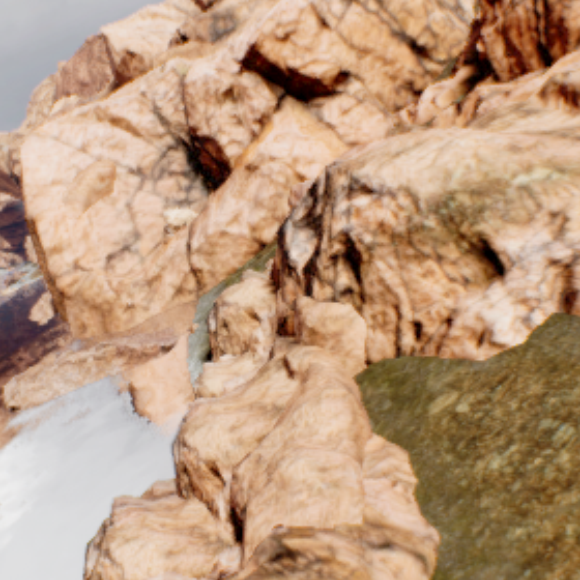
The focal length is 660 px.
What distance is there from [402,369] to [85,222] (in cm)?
4686

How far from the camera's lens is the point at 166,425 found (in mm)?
33829

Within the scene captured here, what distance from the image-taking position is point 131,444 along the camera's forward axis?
109 feet

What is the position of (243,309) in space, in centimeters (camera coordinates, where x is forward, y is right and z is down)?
(3449, -260, 104)

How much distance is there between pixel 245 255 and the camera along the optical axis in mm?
54813

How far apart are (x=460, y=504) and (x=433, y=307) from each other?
8.84 meters

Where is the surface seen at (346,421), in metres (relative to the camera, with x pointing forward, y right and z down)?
(20.58, 1.62, 4.04)

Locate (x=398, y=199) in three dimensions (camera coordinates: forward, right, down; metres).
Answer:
(25.79, 3.89, -3.35)

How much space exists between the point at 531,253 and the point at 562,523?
10042 millimetres

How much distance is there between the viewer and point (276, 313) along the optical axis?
3161cm

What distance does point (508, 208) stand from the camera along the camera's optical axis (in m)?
23.9

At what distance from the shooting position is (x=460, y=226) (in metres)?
24.5

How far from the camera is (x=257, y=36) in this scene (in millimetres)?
59901

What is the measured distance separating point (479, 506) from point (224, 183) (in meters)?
51.2

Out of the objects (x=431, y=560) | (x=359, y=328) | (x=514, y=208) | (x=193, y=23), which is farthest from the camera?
(x=193, y=23)

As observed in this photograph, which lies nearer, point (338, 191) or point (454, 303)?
point (454, 303)

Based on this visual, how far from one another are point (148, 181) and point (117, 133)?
594 cm

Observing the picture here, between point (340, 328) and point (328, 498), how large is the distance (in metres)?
9.99

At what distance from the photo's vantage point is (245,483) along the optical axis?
19.6 m

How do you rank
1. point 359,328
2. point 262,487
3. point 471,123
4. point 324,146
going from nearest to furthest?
point 262,487
point 359,328
point 471,123
point 324,146

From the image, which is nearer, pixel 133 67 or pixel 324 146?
pixel 324 146

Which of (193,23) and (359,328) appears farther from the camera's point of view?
(193,23)

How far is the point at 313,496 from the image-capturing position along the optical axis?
1777 centimetres
